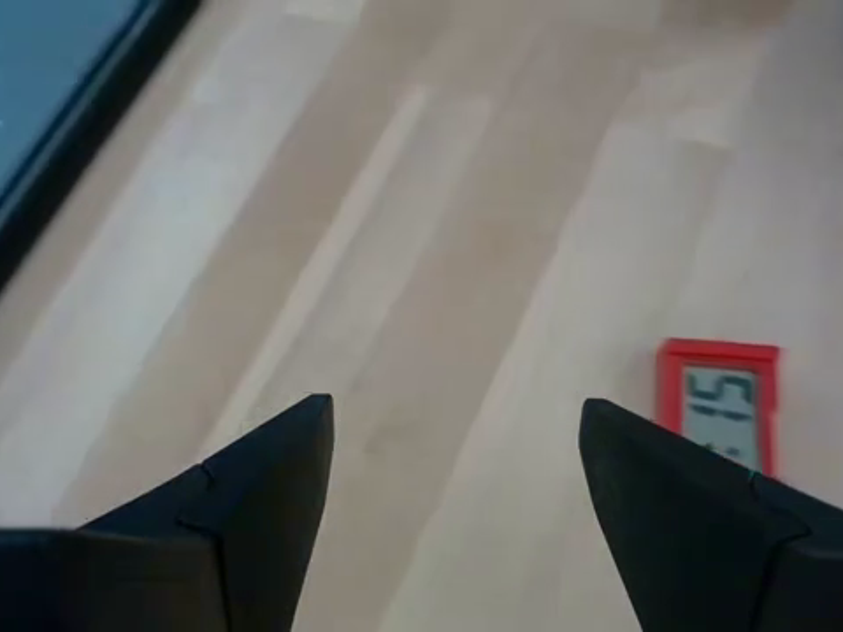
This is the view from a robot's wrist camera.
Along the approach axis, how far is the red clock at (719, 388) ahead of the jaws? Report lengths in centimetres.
6.9 cm
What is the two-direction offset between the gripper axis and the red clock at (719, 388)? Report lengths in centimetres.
9.2 cm to the right / 2.8 cm down
